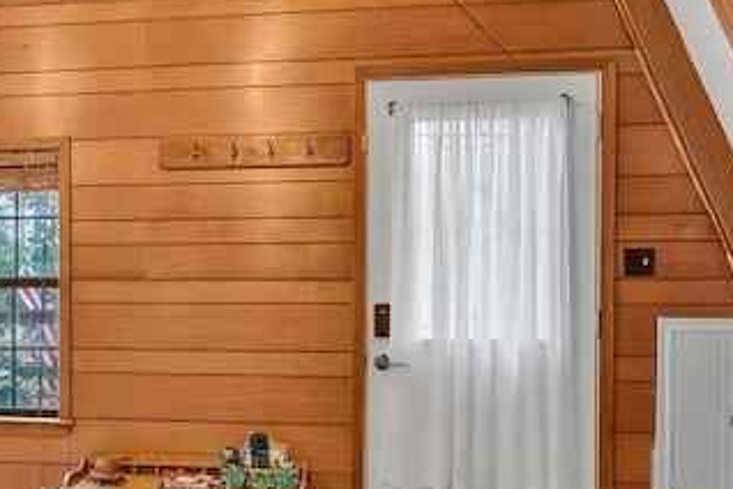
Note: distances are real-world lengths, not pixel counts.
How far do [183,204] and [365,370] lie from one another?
0.96 meters

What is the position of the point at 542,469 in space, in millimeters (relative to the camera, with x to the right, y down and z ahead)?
(623, 817, 2842)

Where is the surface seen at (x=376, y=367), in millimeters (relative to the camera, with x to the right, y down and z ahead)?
(31, 469, 2907)

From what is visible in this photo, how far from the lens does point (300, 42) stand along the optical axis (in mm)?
3013

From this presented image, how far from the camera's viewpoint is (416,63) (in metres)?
3.01

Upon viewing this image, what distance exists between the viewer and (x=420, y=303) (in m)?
2.90

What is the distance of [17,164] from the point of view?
2936 millimetres

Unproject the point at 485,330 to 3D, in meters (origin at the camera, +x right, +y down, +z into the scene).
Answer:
(0.41, 0.32, 2.86)

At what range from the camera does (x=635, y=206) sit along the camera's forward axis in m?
2.99

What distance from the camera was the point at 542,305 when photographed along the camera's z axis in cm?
287

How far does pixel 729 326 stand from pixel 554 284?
0.64m

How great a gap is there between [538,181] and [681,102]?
517mm

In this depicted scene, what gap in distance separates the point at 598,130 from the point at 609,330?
0.73 metres

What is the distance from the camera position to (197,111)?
9.78ft

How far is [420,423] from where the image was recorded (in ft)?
9.42

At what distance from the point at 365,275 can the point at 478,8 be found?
1.07 metres

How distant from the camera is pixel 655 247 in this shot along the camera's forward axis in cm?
298

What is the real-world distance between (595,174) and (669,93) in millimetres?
345
